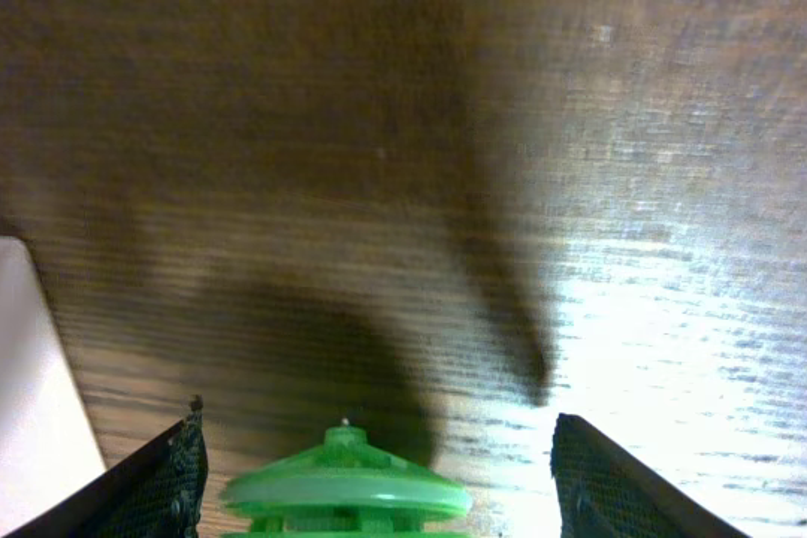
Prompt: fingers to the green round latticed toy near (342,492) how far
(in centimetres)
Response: Close to 1.5 cm.

